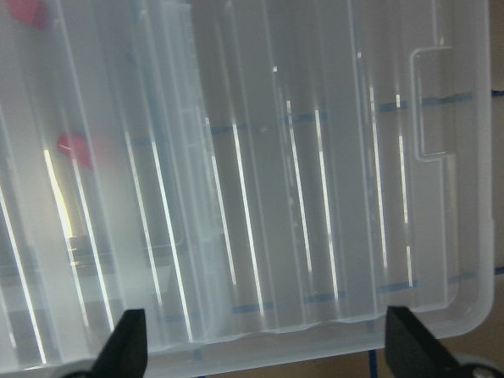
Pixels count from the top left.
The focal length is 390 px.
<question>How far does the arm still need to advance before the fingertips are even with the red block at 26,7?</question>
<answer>14.1 centimetres</answer>
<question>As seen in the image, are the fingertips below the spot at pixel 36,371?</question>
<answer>no</answer>
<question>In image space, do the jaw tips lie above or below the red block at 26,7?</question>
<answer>below</answer>
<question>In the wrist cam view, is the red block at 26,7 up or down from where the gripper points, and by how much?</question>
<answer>16.9 centimetres up</answer>
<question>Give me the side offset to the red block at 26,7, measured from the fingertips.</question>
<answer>16.5 centimetres left</answer>
